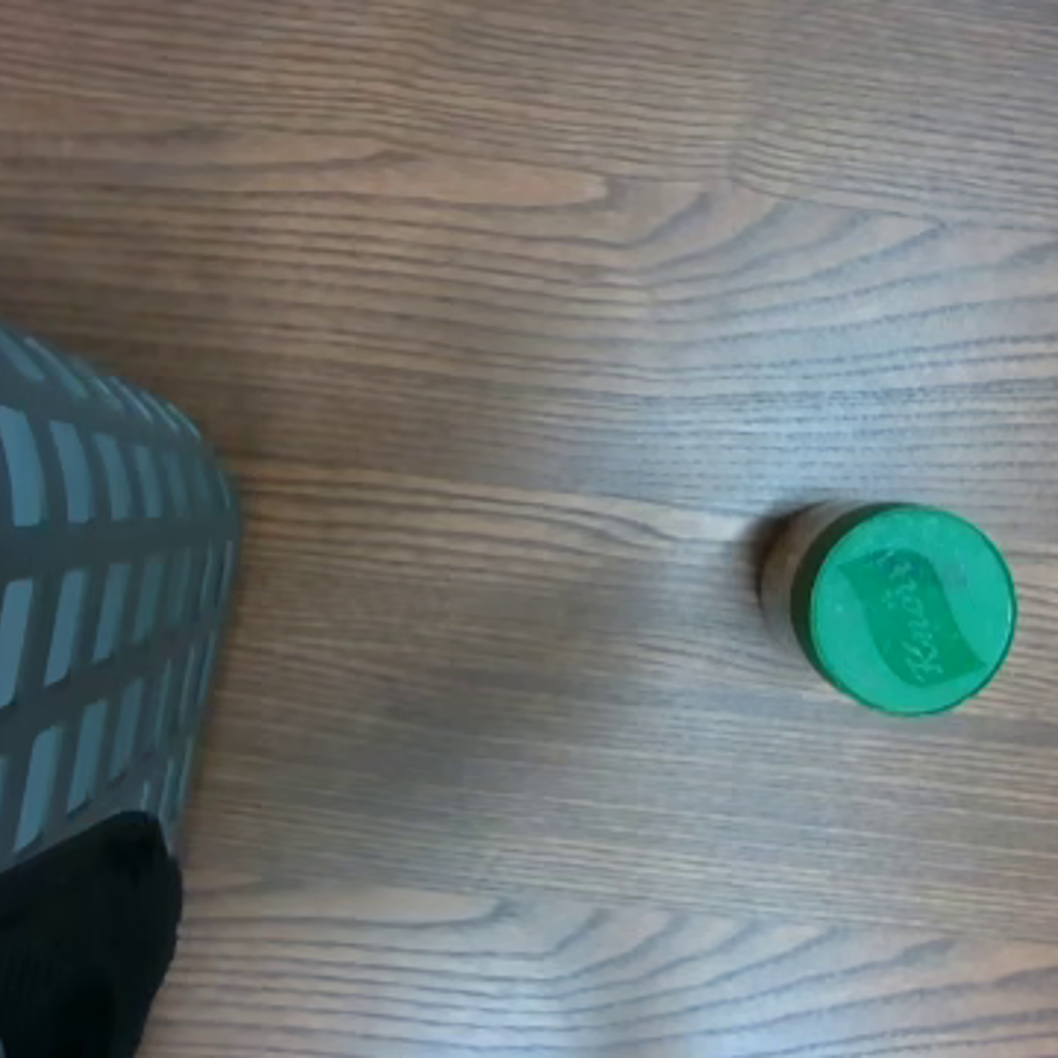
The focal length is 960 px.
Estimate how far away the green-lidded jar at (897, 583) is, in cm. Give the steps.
Actual span: about 6.3 cm
Edge pixels: (843, 692), (935, 508)
Span in pixels = sqrt((935 - 843)^2 + (692 - 508)^2) = 206 px
Depth = focal length * actual span / span in pixels = 960 * 6.3 / 206 = 29.4 cm
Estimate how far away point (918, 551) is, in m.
0.29
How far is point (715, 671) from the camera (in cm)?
37.5
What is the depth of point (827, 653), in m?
0.29
